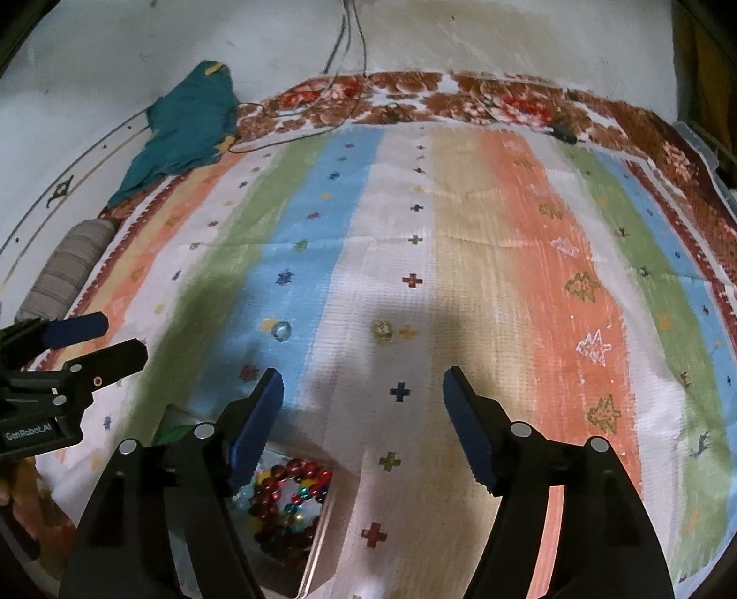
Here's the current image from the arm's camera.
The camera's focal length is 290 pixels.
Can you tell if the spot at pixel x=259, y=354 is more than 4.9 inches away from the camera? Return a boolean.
true

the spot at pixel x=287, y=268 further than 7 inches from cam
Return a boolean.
true

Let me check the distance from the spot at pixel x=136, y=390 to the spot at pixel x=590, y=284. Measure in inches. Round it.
21 inches

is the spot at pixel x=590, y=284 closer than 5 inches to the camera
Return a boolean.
false

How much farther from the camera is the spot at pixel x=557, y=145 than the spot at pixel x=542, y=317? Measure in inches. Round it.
9 inches

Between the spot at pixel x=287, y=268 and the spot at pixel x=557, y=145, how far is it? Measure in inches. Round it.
24 inches

